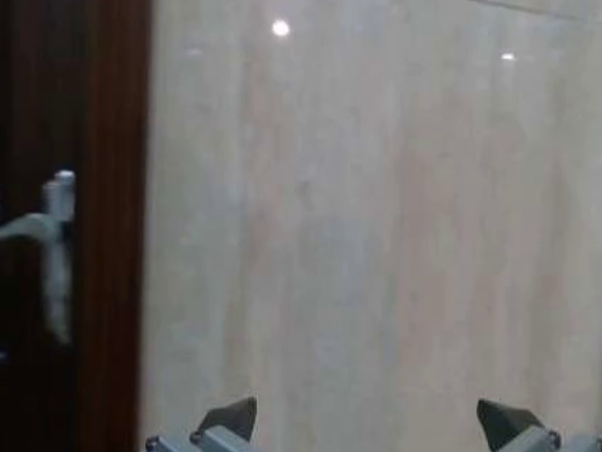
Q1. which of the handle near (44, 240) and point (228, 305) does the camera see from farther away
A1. the handle near (44, 240)

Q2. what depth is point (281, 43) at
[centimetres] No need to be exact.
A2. 46 cm

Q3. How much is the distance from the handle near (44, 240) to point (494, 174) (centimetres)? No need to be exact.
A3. 50 cm

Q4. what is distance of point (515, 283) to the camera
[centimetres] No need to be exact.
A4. 48 cm

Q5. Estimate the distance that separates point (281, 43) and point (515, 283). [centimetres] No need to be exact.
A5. 31 cm

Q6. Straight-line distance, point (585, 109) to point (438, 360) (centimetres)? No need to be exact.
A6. 26 cm

